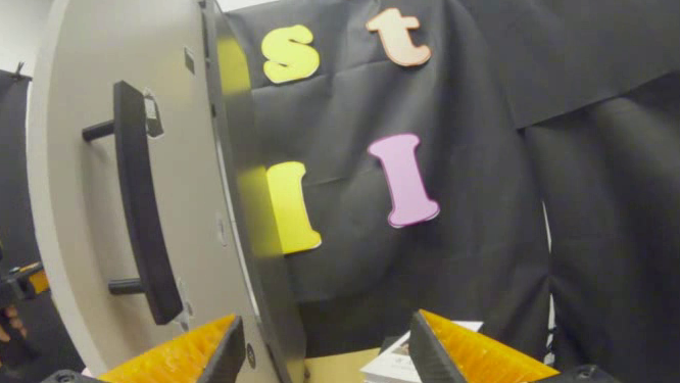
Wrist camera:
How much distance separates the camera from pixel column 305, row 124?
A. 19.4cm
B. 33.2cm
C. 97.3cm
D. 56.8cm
C.
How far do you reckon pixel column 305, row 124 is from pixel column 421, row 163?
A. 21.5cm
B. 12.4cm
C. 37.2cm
C.
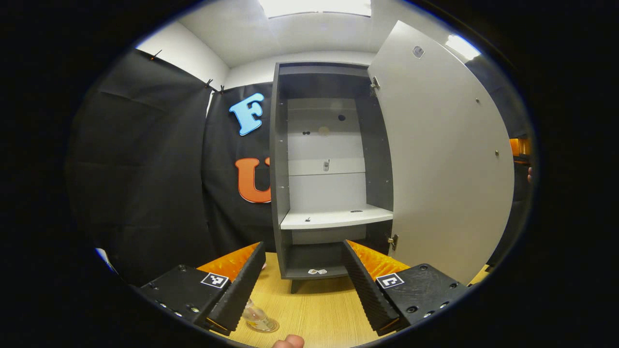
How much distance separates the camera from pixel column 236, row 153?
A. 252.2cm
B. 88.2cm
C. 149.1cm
B.
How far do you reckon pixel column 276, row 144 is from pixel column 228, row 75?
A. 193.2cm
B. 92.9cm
A.
